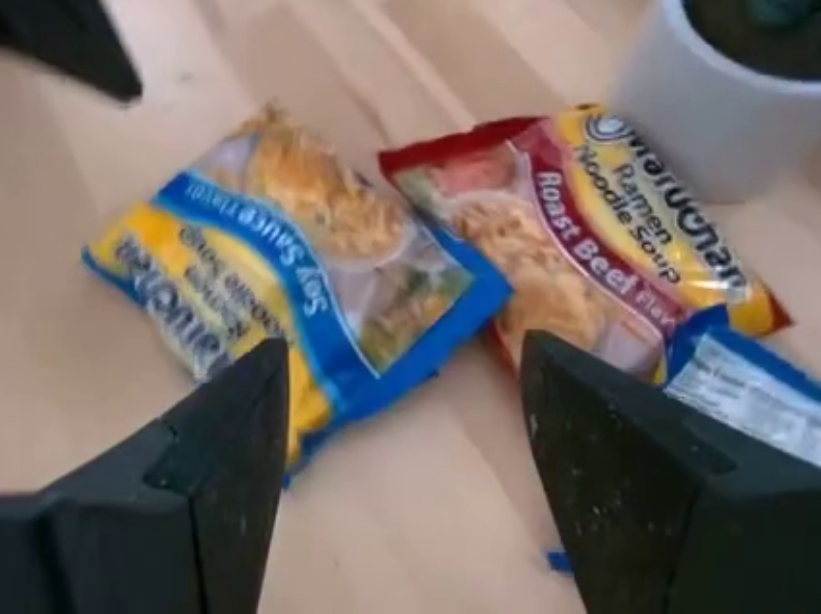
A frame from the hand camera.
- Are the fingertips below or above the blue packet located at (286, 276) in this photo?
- In the photo, the fingertips are below the blue packet located at (286, 276).
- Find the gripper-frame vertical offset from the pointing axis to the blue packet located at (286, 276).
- The gripper should go 3.6 centimetres down.
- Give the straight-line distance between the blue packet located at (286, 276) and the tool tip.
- Something like 14.9 centimetres.
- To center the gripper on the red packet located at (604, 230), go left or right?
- Right, judging by the image.
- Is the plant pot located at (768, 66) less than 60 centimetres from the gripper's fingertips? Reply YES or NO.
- YES
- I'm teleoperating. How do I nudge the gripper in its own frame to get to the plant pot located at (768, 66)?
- The gripper should go 16.0 centimetres right, 4.5 centimetres up and 16.8 centimetres forward.
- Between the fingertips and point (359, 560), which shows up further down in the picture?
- Point (359, 560) is further down in the picture.
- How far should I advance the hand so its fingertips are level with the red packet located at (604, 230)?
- 14.9 centimetres ahead.
